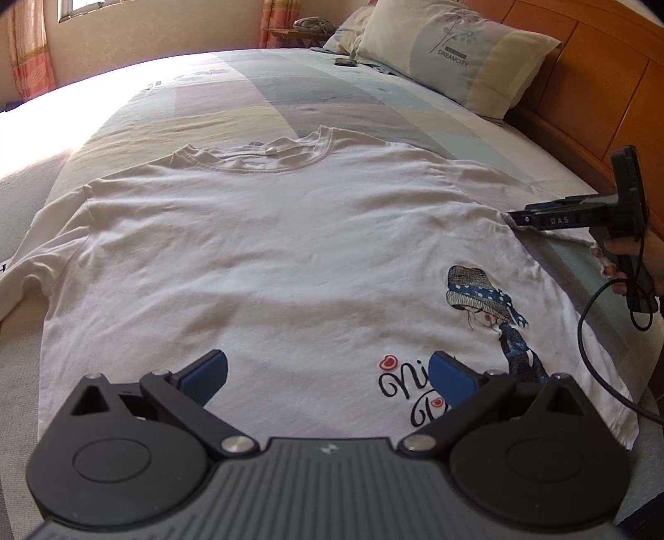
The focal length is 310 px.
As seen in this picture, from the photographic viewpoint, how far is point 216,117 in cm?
41.5

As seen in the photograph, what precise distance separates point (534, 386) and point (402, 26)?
107.2 cm

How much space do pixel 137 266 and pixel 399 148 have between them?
1.168ft

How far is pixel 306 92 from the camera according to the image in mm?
542

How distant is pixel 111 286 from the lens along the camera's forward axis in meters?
0.193

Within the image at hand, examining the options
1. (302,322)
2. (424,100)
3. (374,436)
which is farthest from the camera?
(424,100)

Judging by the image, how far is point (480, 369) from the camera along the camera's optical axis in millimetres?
194

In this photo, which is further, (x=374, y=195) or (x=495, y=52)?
(x=495, y=52)

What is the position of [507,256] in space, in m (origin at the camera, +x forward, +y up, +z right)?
(0.283, 0.025, 0.185)

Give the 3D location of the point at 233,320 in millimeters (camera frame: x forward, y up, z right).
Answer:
(193, -26, -62)

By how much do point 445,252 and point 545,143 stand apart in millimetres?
724

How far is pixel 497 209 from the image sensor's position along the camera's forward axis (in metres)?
0.314

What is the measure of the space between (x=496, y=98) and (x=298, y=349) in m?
0.838

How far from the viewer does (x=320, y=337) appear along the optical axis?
0.638 feet

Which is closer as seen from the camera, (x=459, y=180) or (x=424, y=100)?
(x=459, y=180)

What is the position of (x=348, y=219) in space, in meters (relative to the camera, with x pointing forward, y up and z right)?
(0.280, 0.055, 0.018)

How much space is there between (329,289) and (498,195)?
0.994 ft

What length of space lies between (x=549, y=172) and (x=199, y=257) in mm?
679

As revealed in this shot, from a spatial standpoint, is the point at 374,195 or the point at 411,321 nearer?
the point at 411,321

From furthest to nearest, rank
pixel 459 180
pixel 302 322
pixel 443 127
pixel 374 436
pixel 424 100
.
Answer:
pixel 424 100 > pixel 443 127 > pixel 459 180 > pixel 302 322 > pixel 374 436

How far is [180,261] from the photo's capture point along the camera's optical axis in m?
0.220

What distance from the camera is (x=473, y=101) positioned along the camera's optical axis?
26.52 inches

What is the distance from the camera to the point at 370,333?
0.661 feet
